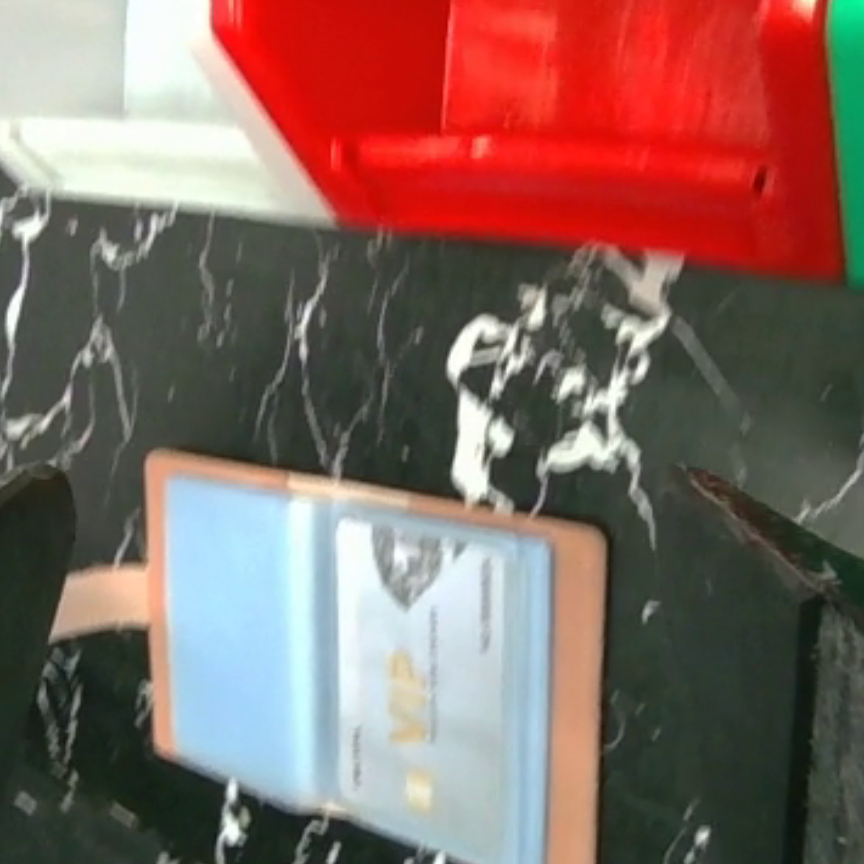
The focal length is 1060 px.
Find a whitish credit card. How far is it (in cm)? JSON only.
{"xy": [427, 711], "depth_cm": 29.0}
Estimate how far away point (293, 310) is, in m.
0.314
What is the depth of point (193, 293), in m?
0.335
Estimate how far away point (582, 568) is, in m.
0.264
